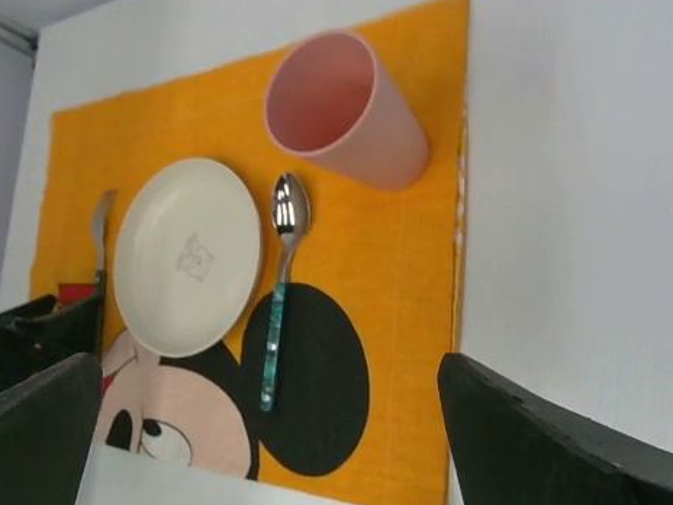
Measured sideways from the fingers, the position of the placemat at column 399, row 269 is 9.8 cm right.
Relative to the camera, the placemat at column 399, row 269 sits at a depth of 45.6 cm.
